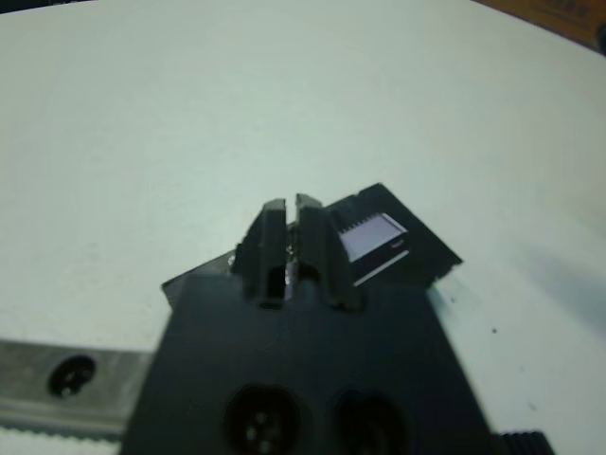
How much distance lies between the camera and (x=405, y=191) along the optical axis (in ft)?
0.594

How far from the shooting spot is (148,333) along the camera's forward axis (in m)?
0.118

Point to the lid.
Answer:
(379, 236)

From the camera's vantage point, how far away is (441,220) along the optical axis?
0.558ft

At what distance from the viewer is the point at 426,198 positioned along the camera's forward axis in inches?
7.05

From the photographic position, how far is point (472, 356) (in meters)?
0.126

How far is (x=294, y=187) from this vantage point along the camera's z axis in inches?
6.81
